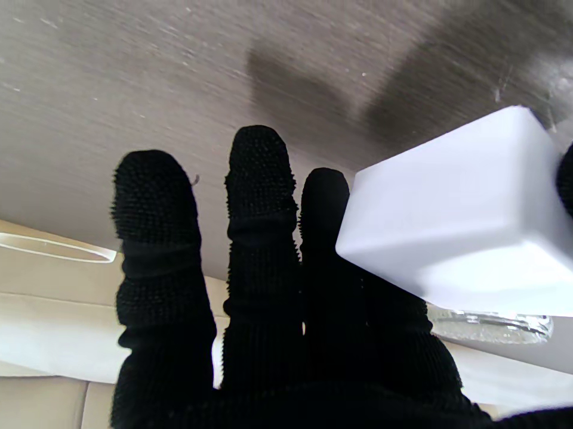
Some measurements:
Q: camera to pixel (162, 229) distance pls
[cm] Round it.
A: 8 centimetres
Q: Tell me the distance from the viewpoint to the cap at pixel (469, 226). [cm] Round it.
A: 7 centimetres
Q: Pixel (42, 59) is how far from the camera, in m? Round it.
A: 0.13 metres
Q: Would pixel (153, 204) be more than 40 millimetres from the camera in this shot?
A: Yes
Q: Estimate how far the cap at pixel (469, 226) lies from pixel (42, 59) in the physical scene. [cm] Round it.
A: 16 centimetres
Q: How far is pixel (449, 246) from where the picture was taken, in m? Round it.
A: 0.07 metres
